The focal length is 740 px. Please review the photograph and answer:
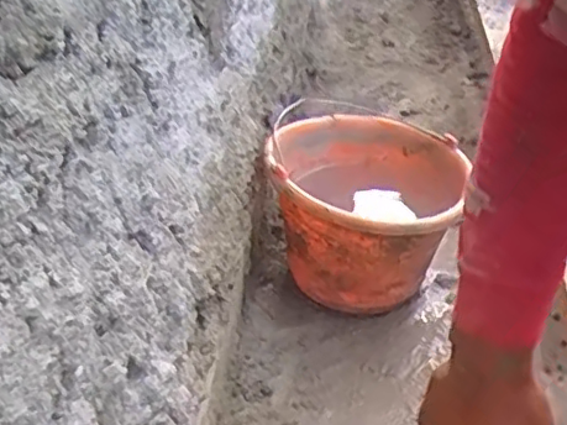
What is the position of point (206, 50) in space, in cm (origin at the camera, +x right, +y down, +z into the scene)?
(-6.8, -14.5, 66.4)

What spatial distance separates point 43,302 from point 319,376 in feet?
1.525

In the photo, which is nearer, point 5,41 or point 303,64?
point 5,41

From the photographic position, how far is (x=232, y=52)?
75.8cm

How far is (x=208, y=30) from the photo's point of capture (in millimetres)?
655

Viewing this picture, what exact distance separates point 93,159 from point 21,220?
10.7 cm

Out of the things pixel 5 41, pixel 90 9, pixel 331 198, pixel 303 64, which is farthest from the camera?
pixel 303 64

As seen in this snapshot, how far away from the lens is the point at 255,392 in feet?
2.403

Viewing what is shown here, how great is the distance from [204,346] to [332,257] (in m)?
0.231

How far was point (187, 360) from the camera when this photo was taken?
22.07 inches

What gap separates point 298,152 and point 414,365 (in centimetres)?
27.7

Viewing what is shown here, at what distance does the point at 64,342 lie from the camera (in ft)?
1.186

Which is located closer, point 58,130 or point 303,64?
point 58,130

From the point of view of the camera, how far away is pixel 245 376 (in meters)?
0.739

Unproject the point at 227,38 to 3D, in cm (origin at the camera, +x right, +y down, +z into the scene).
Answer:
(-5.5, -17.1, 73.5)

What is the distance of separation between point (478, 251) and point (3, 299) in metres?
0.292

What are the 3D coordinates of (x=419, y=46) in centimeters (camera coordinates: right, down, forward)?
(27.4, -33.6, 149.1)

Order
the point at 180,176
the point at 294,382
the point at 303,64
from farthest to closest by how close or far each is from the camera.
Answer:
the point at 303,64 > the point at 294,382 > the point at 180,176

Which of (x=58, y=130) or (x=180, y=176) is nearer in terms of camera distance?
(x=58, y=130)

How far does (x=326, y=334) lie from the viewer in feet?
2.663

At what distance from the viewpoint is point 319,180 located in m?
0.889

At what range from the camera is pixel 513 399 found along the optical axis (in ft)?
1.582
